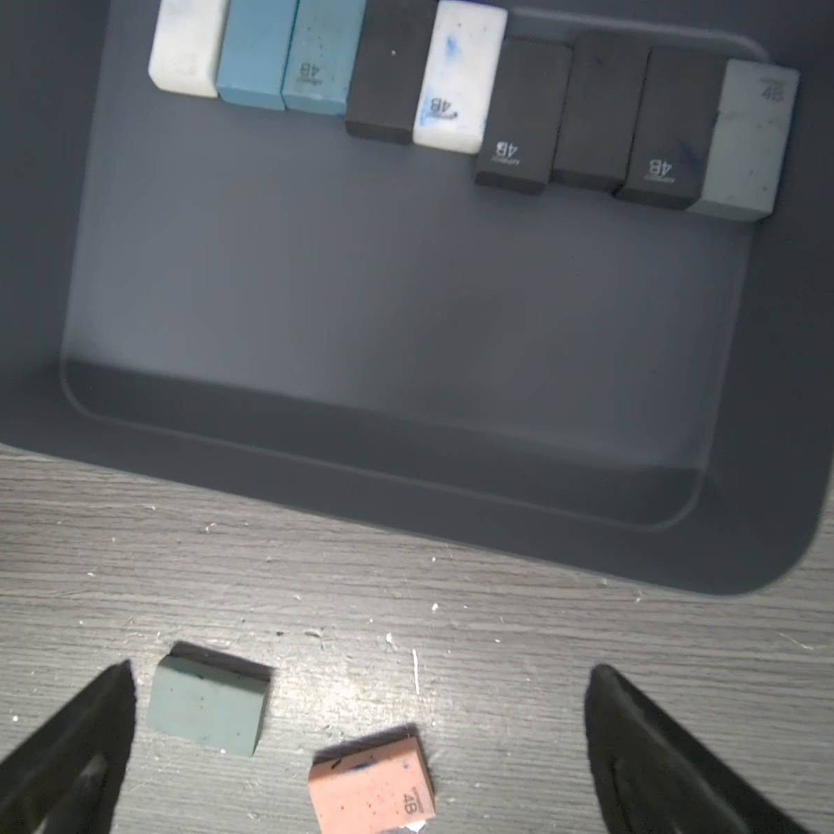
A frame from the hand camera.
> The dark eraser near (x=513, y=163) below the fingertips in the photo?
no
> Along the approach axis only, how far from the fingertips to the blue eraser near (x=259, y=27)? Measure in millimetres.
148 mm
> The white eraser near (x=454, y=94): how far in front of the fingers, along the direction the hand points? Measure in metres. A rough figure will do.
0.13 m
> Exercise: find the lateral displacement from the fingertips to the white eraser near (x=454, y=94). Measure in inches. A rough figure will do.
right 1 in
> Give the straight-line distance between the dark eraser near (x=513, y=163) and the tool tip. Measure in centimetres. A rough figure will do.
16 cm
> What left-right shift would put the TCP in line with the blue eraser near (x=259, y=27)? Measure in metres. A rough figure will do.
left 0.04 m
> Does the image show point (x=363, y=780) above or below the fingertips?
below
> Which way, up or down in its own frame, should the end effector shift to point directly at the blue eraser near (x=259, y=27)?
up
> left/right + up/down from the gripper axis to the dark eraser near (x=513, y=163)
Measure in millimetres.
right 49 mm, up 90 mm
